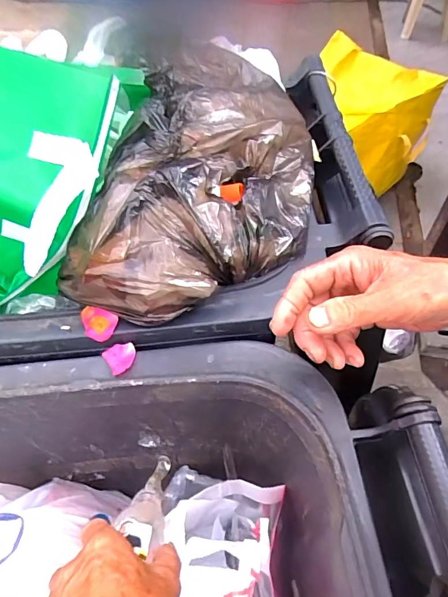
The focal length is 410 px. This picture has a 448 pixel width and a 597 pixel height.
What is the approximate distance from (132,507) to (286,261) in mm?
297

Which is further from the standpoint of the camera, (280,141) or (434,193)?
(434,193)

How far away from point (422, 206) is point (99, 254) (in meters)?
1.845

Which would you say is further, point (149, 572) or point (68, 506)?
point (68, 506)

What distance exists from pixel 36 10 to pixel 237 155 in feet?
8.434

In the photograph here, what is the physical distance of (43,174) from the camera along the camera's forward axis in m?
0.386

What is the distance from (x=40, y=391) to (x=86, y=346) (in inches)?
2.24

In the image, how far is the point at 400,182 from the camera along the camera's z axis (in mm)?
1854

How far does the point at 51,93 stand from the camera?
38.6 centimetres

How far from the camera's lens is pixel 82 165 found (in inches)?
14.95

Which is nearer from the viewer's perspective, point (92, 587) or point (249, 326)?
point (92, 587)

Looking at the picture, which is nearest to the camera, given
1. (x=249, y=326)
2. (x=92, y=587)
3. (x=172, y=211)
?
(x=92, y=587)

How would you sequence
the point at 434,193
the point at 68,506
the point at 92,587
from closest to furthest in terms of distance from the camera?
the point at 92,587 < the point at 68,506 < the point at 434,193

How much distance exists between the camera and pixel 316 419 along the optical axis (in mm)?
359

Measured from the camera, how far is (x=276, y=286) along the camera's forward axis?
42.8 cm

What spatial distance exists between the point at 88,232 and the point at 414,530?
1.275 ft

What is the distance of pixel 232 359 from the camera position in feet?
1.297

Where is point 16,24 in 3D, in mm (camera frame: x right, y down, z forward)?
(-1157, -1530, 2276)

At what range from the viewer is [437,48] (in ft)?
7.412

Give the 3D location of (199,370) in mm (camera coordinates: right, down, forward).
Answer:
(-23, 67, 389)

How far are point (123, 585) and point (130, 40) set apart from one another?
20.79 inches

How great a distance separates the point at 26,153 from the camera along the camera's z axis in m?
0.389

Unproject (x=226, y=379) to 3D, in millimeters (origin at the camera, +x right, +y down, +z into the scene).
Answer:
(2, 74, 382)
